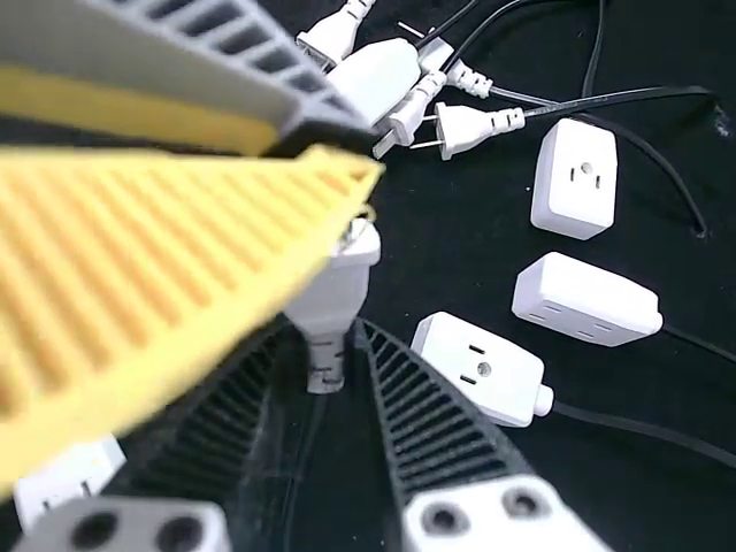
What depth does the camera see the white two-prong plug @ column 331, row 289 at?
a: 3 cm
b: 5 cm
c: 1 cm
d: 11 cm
d
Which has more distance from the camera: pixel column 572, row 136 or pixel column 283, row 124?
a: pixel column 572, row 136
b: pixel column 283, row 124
a
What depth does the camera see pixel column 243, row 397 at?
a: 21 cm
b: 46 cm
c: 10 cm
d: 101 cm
c
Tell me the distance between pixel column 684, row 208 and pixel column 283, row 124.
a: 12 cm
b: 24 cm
b
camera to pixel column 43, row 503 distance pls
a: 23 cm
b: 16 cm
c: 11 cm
b
